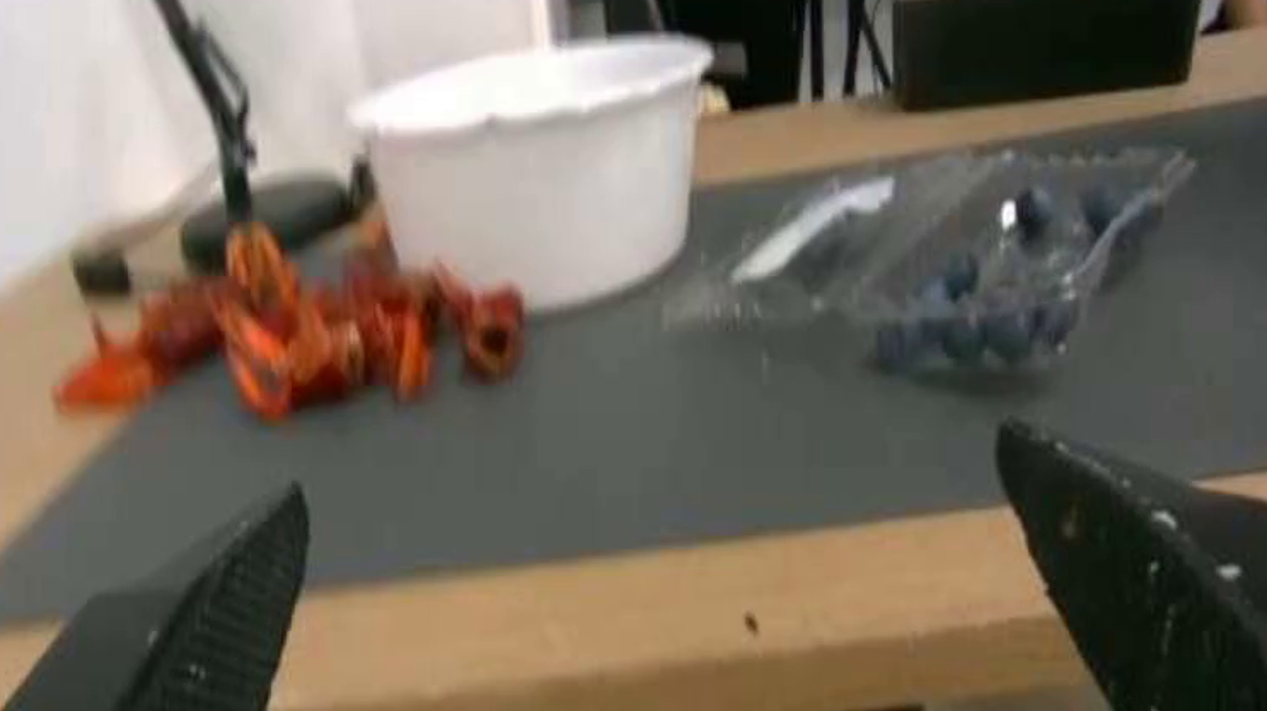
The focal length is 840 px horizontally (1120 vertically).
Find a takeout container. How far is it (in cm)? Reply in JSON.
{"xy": [529, 166], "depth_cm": 43.6}
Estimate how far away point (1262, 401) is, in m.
0.31
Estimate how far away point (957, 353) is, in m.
0.36
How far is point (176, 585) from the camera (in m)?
0.09
